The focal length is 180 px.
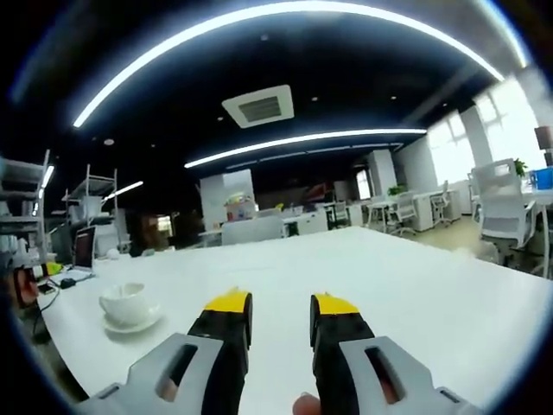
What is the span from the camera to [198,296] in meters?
0.377

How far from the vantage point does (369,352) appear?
0.148ft

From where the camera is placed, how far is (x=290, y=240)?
1.013m

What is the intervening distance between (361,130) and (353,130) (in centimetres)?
21.9

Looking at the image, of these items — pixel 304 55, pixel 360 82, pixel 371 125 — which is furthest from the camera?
pixel 371 125

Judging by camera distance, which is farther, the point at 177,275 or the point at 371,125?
the point at 371,125

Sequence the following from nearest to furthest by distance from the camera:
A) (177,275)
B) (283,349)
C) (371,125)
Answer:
(283,349) < (177,275) < (371,125)

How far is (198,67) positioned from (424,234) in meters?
4.555

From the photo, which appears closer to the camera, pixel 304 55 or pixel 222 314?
pixel 222 314

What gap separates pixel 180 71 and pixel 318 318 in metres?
2.423

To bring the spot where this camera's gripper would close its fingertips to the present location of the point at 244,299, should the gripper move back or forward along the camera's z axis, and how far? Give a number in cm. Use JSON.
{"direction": "back", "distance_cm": 3.5}

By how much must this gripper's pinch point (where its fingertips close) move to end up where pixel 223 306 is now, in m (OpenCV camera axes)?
(-0.042, -0.003, -0.043)

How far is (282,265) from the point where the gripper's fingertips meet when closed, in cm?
45.4

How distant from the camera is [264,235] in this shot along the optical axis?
1.288m

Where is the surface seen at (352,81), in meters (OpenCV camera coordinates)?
(1.056, -1.890, 2.081)

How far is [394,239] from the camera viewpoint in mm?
586

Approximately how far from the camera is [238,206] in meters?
4.261

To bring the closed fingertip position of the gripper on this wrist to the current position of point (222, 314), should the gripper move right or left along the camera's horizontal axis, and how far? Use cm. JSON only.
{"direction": "left", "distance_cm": 4.1}

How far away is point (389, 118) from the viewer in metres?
3.281

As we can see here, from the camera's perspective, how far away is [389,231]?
3578mm

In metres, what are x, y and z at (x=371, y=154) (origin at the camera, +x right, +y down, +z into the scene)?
(3.032, -1.835, 5.430)

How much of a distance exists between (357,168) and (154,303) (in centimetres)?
593.3

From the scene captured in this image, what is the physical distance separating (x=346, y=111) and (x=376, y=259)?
3362 mm

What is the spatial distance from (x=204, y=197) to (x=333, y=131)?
4.083m

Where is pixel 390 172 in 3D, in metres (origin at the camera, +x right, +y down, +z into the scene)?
(3.689, -1.221, 5.255)

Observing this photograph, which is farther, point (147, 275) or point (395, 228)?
point (395, 228)

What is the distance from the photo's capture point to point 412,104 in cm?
256.2
